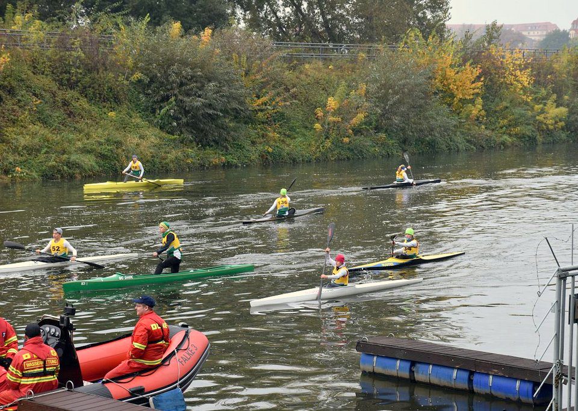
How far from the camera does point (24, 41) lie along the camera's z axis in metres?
42.9

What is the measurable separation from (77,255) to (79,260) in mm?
2093

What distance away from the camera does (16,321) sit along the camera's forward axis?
1448 centimetres

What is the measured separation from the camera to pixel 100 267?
1925 cm

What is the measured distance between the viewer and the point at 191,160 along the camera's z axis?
4228 cm

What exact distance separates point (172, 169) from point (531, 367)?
107ft

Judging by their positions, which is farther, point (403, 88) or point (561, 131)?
point (561, 131)

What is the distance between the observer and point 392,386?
37.3ft

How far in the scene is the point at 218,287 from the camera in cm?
1744

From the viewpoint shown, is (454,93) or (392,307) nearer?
(392,307)

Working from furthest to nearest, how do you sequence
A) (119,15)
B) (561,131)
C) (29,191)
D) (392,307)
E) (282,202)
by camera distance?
(561,131)
(119,15)
(29,191)
(282,202)
(392,307)

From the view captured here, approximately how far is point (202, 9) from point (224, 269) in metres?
41.1

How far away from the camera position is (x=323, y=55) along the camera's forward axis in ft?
194

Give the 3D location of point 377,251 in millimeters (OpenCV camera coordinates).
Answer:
(2568, 1340, 21391)

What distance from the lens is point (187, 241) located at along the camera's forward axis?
75.7ft

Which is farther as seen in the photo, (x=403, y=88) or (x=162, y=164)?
(x=403, y=88)

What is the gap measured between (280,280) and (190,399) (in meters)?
7.63

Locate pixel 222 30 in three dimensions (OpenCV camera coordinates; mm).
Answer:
(-4564, -11978, 50750)

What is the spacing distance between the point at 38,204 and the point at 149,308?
67.4ft

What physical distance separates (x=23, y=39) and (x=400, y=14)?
35582 millimetres

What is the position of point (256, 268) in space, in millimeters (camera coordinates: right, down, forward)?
(-863, 1646, 19453)

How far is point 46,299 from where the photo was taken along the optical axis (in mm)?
16234

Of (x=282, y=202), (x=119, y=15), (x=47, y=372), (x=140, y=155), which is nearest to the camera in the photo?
(x=47, y=372)
